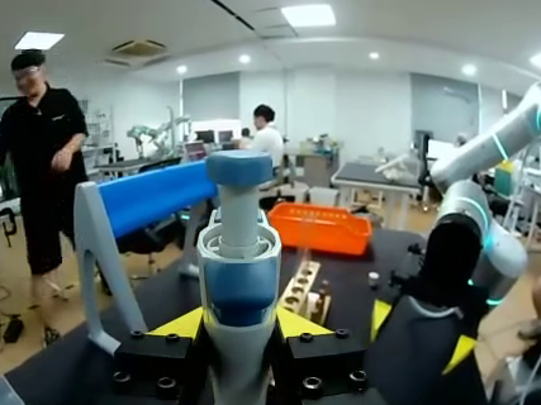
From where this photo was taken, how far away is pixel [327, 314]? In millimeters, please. 470 mm
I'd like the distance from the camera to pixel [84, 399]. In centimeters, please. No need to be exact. 22 cm
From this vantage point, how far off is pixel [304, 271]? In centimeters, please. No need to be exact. 46 cm
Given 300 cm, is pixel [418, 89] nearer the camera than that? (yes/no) No
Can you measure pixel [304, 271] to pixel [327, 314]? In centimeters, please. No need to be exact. 10 cm
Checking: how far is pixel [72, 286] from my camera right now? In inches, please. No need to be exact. 64 in
